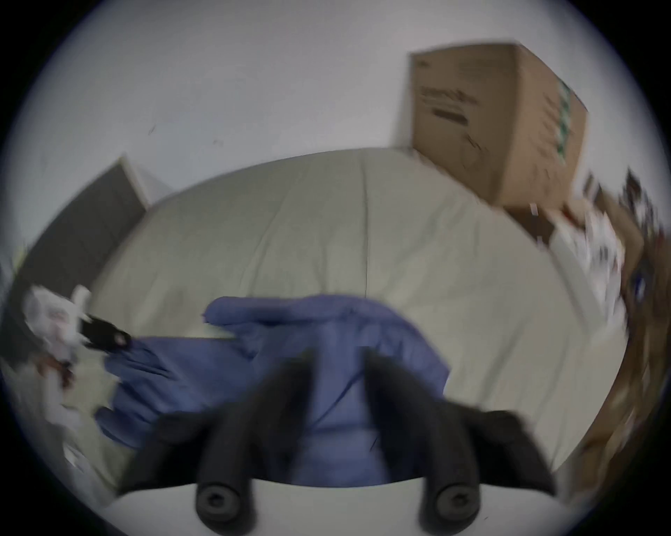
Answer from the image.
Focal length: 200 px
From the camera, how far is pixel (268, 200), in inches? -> Pixel (268, 200) sits about 19.7 inches away.
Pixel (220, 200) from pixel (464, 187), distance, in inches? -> 30.7 inches or so.
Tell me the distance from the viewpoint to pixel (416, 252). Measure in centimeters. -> Looks like 32.6 centimeters.
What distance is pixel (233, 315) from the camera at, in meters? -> 0.228 meters, roughly.
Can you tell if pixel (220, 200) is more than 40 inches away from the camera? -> no
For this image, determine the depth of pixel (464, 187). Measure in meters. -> Approximately 0.492 meters.
